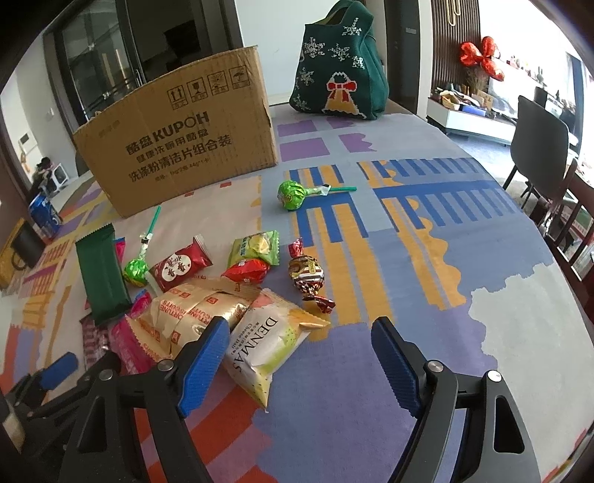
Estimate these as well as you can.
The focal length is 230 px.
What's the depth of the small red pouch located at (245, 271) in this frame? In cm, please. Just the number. 13.8
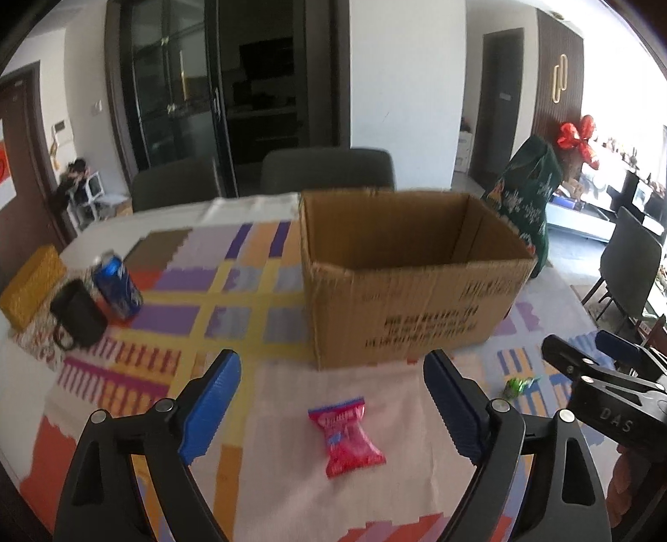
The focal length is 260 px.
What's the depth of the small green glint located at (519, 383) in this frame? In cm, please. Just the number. 22.6
